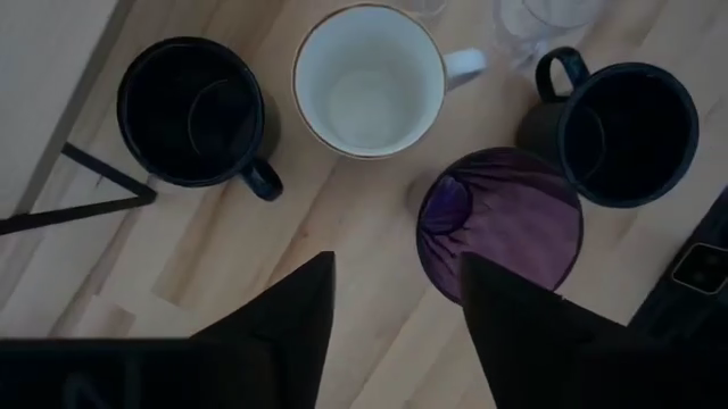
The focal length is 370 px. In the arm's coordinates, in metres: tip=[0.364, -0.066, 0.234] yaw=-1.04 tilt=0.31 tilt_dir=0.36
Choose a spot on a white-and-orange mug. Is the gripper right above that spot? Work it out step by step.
White-and-orange mug: pixel (370, 80)
Where the gripper would land: (364, 216)
Offset right in the picture ≈ 0.004 m
Offset up in the picture ≈ 0.124 m
Picture right, in the arm's axes = (cos(yaw), sin(yaw)) = (cos(-1.04), sin(-1.04)) = (0.506, -0.862)
Picture up, in the arm's axes = (-sin(yaw), cos(yaw)) = (0.862, 0.506)
Move = offset right × picture right + offset up × picture up = 0.004 × (0.506, -0.862) + 0.124 × (0.862, 0.506) = (0.109, 0.059) m
Target = tip + move = (0.364, -0.066) + (0.109, 0.059) = (0.473, -0.007) m
Length of the move = √(0.109² + 0.059²) = 0.124 m
Lined up (within 0.02 m)? 0.124 ≥ 0.02, so no
